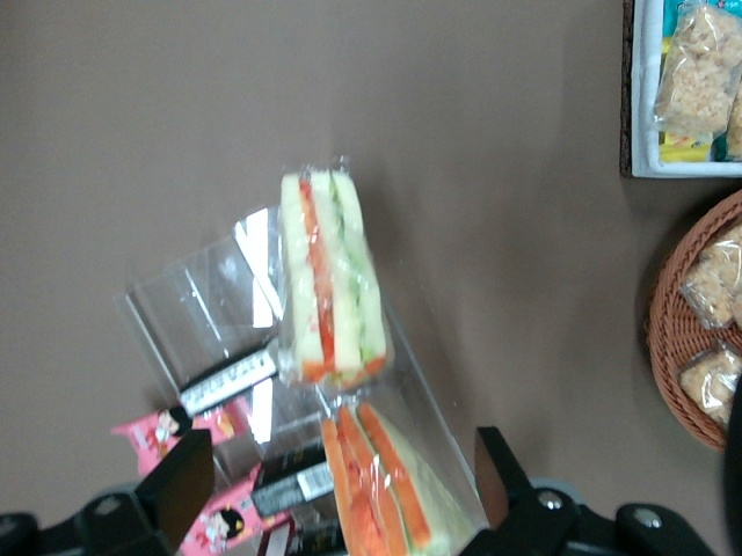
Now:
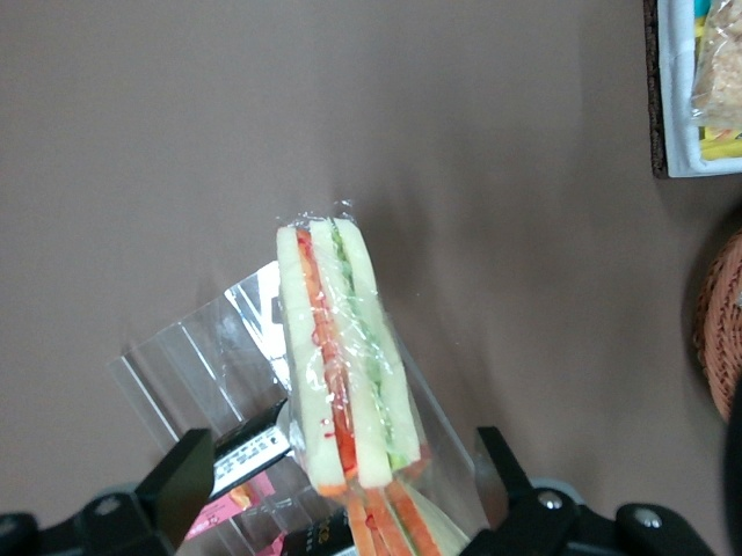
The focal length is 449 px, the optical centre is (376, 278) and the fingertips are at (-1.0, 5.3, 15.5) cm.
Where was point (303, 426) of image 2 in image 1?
[292, 329]
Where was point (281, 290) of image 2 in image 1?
[282, 223]
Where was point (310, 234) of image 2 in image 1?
[310, 182]
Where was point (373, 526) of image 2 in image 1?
[343, 440]
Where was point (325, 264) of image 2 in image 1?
[321, 206]
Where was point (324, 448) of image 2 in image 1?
[309, 339]
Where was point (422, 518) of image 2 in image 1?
[385, 433]
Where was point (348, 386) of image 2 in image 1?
[332, 296]
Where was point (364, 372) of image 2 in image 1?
[347, 287]
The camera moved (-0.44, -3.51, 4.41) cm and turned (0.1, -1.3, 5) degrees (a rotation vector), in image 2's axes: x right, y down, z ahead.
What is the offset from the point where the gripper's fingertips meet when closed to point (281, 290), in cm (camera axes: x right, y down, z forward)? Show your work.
Match in image 1: (282, 223)
Lens distortion: small
With the camera's turn undone = (282, 223) rotated by (-0.1, 1.3, -5) degrees = (288, 232)
Parallax in y = 232 − 290 = -58 px
Pixels from centre = 232 − 278 = -46 px
Depth = (focal length × move down − pixels from centre × move ahead) ÷ parallax = (449 × (-3.51) − (-46) × 4.41) ÷ (-58) = (-1575.99 − (-202.86)) ÷ (-58) = -1373.13 ÷ (-58) = 23.7 cm
Right of the camera = (x − centre x) × depth ÷ focal length = (281 − 376) × 23.7 ÷ 449 = -5.0 cm
Down from the camera = (y − centre y) × depth ÷ focal length = (290 − 278) × 23.7 ÷ 449 = 0.6 cm
Offset = (right, down, depth) − fingertips = (-5.0, 0.6, 23.7) − (-1.0, 5.3, 15.5) = (-4.0, -4.7, 8.2) cm
Between the fingers? no
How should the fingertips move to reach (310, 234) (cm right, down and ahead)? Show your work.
Match in image 1: (310, 182)
Lens distortion: small
With the camera's turn undone = (310, 182) rotated by (-0.1, 1.3, -5) degrees = (312, 189)
Parallax in y = 189 − 234 = -45 px
Pixels from centre = 189 − 278 = -89 px
Depth = (focal length × move down − pixels from centre × move ahead) ÷ parallax = (449 × (-3.51) − (-89) × 4.41) ÷ (-45) = (-1575.99 − (-392.49)) ÷ (-45) = -1183.5 ÷ (-45) = 26.3 cm
Right of the camera = (x − centre x) × depth ÷ focal length = (310 − 376) × 26.3 ÷ 449 = -3.9 cm
Down from the camera = (y − centre y) × depth ÷ focal length = (234 − 278) × 26.3 ÷ 449 = -2.6 cm
Offset = (right, down, depth) − fingertips = (-3.9, -2.6, 26.3) − (-1.0, 5.3, 15.5) = (-2.9, -7.9, 10.8) cm
Between the fingers? no
